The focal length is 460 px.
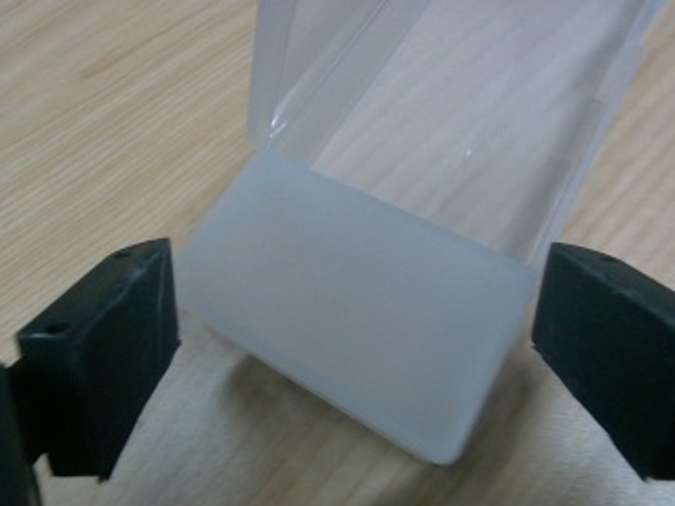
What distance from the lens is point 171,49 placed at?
6.66 inches

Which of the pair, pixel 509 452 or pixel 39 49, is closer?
pixel 509 452

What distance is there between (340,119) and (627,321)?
0.101m

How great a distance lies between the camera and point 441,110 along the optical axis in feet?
0.473

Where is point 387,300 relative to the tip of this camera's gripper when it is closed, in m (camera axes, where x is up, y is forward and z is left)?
(-0.002, -0.019, -0.006)

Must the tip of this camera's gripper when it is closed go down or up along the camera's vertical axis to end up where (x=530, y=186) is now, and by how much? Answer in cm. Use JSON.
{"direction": "up", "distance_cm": 2.6}

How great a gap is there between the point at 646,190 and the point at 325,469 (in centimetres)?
11.0

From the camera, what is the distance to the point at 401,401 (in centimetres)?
9.9

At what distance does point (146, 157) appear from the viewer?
148 millimetres

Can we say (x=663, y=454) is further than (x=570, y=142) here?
No

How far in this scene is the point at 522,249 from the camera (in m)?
0.122

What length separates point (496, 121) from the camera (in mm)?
140

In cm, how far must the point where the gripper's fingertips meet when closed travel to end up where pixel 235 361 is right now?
3.6

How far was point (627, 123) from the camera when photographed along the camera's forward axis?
0.445ft

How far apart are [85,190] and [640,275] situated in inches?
5.90

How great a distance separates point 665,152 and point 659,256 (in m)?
0.033

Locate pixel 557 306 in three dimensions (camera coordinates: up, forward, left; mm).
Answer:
(-10, 89, -42)

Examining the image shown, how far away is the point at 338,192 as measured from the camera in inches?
4.11

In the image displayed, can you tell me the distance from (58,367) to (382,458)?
0.236ft

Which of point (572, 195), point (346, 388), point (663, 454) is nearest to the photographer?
point (663, 454)

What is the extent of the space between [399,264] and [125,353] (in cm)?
5.5

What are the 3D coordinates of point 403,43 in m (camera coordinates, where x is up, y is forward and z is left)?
(0.072, 0.158, -0.023)

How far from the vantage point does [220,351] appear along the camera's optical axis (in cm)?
11.8

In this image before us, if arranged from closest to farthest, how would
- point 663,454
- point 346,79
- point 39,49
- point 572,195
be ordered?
point 663,454 → point 572,195 → point 346,79 → point 39,49

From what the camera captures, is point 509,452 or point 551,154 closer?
point 509,452

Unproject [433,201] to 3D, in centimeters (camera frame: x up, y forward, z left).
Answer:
(1.5, 13.1, -2.7)

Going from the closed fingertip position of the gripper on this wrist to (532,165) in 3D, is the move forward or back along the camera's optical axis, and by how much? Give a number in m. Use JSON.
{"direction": "forward", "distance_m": 0.019}
